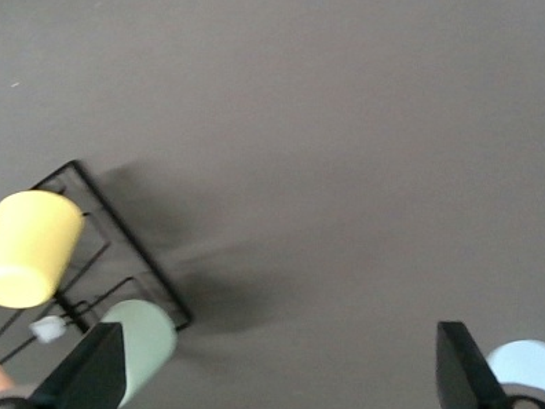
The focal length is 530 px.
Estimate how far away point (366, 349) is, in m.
0.592
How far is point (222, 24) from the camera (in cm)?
49.9
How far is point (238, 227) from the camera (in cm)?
56.5
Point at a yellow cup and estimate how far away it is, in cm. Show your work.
Position in the image: (36, 227)
Opposite edges: (9, 307), (48, 192)
Apparent size = √((48 − 9)² + (307 − 192)²) = 121 px
Physical size ≈ 10.3 cm
Distance from the camera = focal length × physical size ÷ apparent size = 530 × 10.3 ÷ 121 = 45.1 cm
